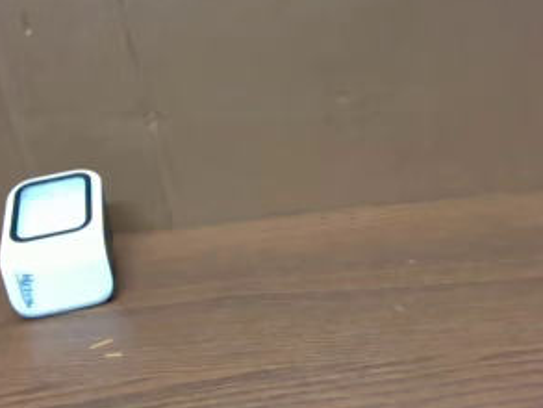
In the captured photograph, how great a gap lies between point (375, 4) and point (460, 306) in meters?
0.286

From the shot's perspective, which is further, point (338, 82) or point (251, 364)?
point (338, 82)

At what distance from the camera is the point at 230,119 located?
60.8 centimetres

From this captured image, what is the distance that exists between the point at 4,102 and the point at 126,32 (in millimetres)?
152

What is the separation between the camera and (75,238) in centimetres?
50.7

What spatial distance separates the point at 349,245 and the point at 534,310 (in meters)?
0.180

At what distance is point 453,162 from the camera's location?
2.010 feet

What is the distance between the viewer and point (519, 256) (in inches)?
19.49

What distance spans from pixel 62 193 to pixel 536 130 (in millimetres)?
458

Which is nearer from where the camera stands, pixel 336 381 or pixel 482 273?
pixel 336 381

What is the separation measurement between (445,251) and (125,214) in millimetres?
339

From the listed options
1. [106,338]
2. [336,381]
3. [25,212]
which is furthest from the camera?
[25,212]

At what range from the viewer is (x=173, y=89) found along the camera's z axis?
60.0 cm

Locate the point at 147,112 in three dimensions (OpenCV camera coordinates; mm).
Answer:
(-126, -92, 610)

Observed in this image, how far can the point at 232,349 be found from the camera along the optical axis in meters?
0.432

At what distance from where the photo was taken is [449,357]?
0.392m

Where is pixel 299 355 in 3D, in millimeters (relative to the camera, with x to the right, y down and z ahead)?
(19, 106, 416)

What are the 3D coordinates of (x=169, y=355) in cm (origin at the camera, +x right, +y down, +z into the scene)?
(-7.5, 11.2, 43.8)

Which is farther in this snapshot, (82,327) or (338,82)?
(338,82)

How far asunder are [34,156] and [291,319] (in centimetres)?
35.1

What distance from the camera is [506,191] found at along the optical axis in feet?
2.030

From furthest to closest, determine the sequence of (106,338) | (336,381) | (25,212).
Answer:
(25,212), (106,338), (336,381)

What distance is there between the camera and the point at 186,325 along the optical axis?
1.549ft
